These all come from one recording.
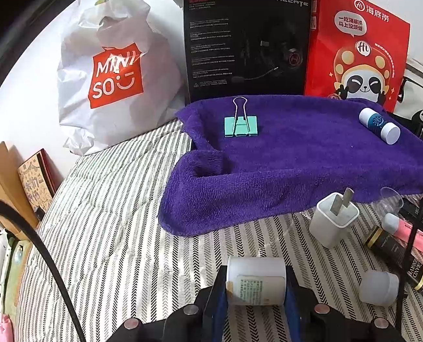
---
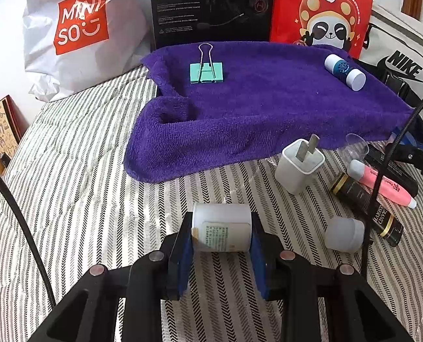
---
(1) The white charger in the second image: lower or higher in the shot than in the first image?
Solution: higher
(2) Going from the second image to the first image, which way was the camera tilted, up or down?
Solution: up
